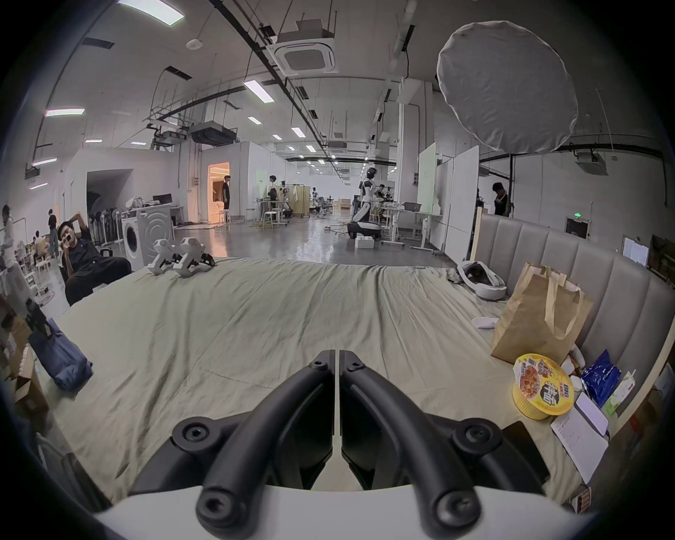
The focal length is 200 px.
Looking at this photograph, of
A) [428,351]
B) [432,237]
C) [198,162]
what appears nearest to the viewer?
[428,351]

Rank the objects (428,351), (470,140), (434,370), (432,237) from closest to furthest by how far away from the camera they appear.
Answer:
(434,370) → (428,351) → (432,237) → (470,140)

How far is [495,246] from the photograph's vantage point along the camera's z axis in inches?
31.34

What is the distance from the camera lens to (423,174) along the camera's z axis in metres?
3.81

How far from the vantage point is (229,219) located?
6266mm

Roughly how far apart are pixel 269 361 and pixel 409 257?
3089mm

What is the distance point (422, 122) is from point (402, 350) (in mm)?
6738

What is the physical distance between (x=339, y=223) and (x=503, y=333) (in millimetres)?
5810

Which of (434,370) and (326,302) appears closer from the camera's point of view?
(434,370)

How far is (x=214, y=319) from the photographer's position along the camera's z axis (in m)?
0.50

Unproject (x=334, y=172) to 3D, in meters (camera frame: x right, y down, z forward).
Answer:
(-0.109, -3.468, 6.518)

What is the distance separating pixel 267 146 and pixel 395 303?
26.715ft

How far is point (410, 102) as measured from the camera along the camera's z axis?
441.5 cm

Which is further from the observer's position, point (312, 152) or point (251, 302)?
point (312, 152)

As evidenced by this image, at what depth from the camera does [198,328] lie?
0.45 metres

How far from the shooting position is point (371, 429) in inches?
2.45

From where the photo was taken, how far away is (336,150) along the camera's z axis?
660.1 centimetres

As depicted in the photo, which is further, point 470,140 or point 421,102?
point 470,140

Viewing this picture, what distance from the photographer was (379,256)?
312.2 centimetres

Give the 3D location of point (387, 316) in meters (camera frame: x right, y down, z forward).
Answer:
(0.153, 0.139, 0.587)

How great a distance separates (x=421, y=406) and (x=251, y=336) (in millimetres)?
412

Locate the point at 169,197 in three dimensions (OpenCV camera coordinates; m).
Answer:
(-5.752, -2.488, 4.951)

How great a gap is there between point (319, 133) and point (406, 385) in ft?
27.03
